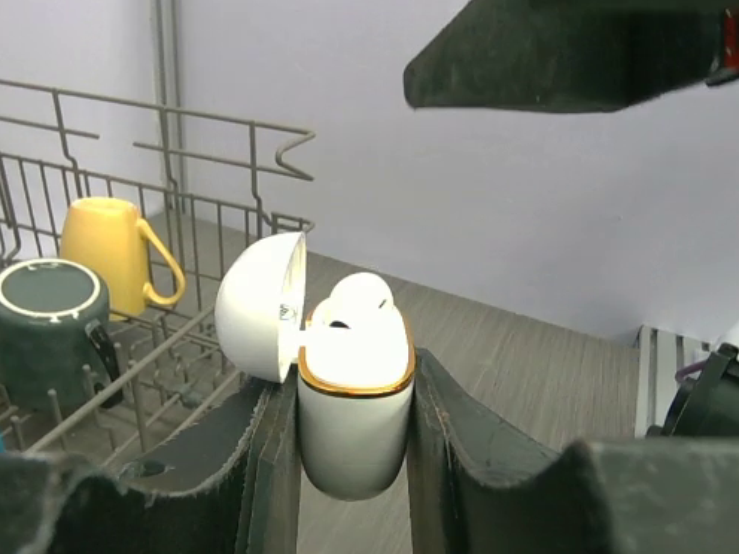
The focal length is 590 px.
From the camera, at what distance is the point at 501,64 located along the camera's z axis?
186mm

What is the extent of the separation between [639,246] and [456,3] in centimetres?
35.4

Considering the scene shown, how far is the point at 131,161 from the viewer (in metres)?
0.859

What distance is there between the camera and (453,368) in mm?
618

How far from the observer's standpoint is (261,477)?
0.078m

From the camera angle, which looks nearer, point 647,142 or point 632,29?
point 632,29

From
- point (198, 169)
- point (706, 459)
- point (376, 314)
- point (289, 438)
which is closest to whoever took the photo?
point (706, 459)

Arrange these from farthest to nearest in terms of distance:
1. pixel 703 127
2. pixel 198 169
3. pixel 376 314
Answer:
pixel 198 169 > pixel 703 127 > pixel 376 314

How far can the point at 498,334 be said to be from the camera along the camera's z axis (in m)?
0.685

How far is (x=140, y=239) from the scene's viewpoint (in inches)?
21.29

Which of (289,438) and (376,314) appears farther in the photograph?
(376,314)

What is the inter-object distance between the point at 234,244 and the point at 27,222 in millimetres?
262

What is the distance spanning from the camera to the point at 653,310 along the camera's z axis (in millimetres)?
715

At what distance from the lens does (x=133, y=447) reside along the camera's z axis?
460mm

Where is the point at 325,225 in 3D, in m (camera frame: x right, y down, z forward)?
(-0.064, -0.074, 0.850)

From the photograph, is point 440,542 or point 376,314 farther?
point 376,314

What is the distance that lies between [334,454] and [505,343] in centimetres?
58.5

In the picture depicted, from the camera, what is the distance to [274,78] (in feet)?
2.630

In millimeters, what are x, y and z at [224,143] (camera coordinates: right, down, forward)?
(-217, -198, 874)

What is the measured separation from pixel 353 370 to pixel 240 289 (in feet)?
0.083

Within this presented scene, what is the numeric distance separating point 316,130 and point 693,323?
0.540m

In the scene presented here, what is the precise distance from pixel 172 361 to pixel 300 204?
362 millimetres

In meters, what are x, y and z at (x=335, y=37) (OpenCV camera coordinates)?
(-0.043, -0.303, 0.745)
